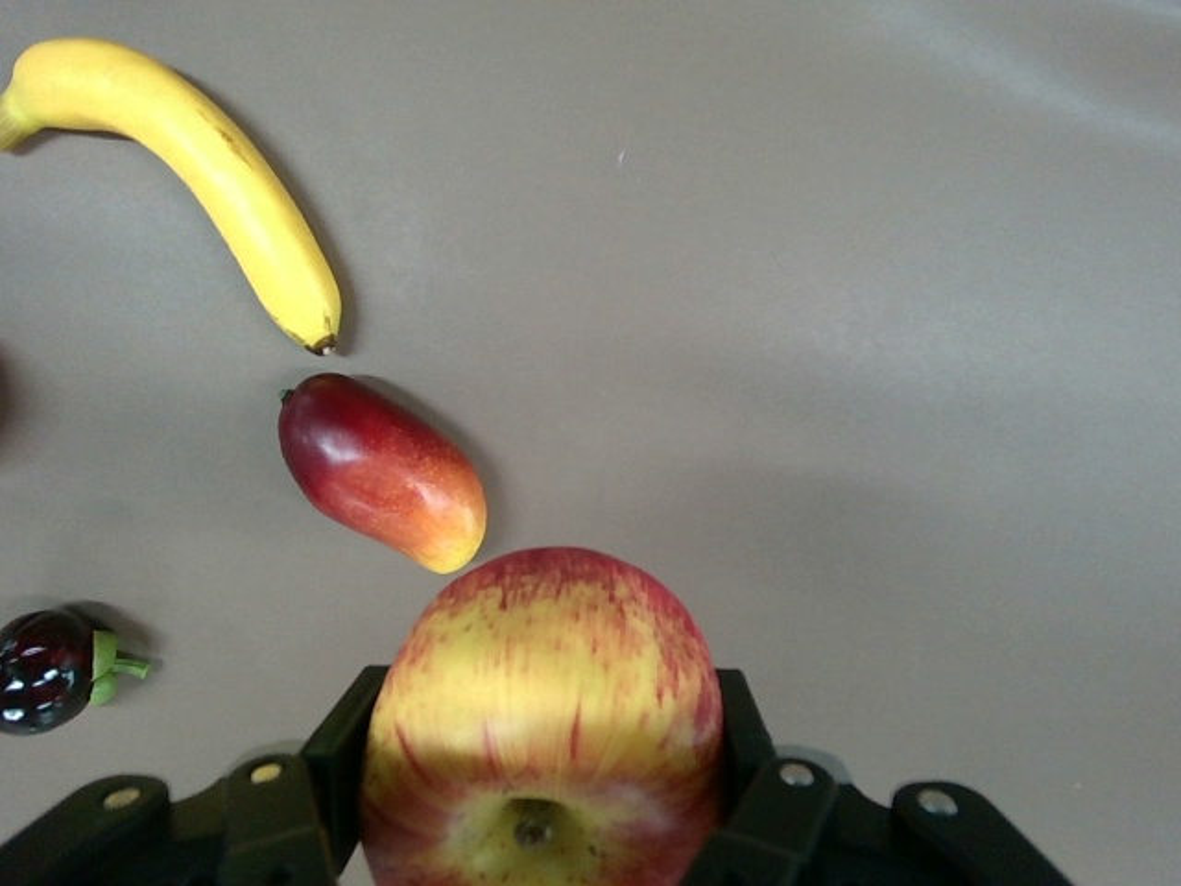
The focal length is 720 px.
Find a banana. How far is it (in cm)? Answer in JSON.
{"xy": [209, 170], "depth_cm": 32.6}
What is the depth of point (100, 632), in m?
0.384
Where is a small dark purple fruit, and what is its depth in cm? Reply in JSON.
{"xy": [48, 669], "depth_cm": 35.9}
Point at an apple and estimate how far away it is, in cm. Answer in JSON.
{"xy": [541, 724], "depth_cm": 11.3}
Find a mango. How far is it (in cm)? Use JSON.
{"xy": [382, 471], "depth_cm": 34.2}
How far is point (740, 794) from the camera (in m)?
0.119
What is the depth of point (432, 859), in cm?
11.8
